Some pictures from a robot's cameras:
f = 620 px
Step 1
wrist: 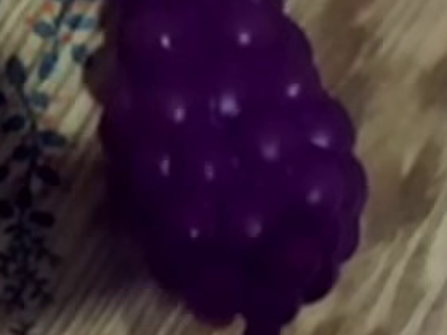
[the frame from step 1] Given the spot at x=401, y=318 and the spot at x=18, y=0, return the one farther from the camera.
That would be the spot at x=401, y=318.
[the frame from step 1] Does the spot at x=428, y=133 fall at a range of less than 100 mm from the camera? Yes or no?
No
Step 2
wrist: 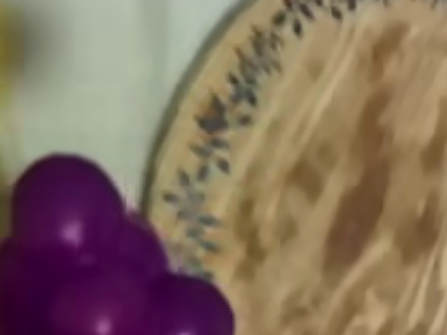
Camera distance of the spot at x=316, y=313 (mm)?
Looks like 319 mm.
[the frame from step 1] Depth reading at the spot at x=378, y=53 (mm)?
Looks like 205 mm.
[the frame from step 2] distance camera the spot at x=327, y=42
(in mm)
The depth is 317 mm.
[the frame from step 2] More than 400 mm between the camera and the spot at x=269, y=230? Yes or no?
No
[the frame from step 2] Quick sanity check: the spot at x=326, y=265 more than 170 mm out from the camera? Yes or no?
Yes
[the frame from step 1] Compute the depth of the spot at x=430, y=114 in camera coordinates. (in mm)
213 mm from the camera.
